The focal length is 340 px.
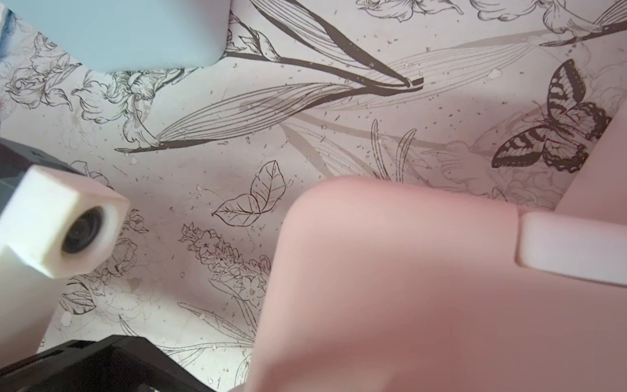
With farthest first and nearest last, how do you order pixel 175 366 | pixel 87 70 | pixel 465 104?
pixel 87 70, pixel 465 104, pixel 175 366

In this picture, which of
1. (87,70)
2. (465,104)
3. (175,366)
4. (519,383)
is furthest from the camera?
(87,70)

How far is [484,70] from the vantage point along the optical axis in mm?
275

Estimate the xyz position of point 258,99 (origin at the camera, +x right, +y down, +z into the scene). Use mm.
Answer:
(-49, -77, 300)

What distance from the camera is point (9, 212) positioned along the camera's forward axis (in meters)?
0.10

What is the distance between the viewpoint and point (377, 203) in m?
0.11

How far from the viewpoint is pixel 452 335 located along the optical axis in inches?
3.76

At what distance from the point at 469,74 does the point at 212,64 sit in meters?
0.22

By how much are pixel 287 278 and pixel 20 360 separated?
0.11 meters

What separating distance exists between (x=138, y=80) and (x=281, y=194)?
0.18 meters

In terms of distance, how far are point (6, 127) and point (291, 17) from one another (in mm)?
308

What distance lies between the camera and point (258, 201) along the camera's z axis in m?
0.28

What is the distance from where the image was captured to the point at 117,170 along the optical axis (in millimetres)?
306

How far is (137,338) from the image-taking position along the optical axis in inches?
6.09

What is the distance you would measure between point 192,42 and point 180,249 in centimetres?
16.0

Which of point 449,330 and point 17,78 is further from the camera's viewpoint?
point 17,78

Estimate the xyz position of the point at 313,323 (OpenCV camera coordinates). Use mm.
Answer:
(0, 37, 101)

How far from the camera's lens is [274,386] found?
0.321ft

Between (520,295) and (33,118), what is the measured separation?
429 millimetres

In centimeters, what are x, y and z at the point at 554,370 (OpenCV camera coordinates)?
(6.5, 4.4, 9.1)

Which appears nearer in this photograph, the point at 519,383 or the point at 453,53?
the point at 519,383

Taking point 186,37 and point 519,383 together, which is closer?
point 519,383

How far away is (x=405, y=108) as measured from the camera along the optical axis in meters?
0.28
